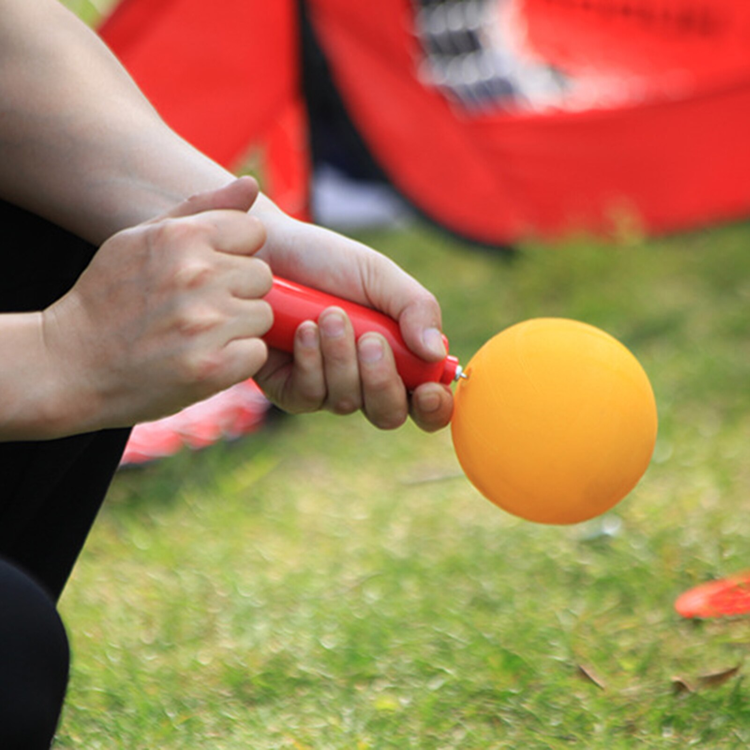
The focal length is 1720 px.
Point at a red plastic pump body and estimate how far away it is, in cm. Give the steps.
Pixel: (362, 322)
Opposite edges: (266, 296), (455, 373)
Size in pixels = √((455 - 266)² + (373 - 296)²) = 204 px
Actual size ≈ 9.1 cm
Depth = focal length · actual size / size in pixels = 1720 · 9.1 / 204 = 76.7 cm
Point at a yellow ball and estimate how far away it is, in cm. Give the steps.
Pixel: (554, 420)
Opposite edges: (490, 340), (619, 501)
Size in pixels = √((619 - 490)² + (501 - 340)²) = 206 px
Actual size ≈ 9.4 cm
Depth = focal length · actual size / size in pixels = 1720 · 9.4 / 206 = 78.5 cm
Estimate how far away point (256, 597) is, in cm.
104.9
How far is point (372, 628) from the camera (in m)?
0.988
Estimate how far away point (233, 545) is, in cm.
113.2
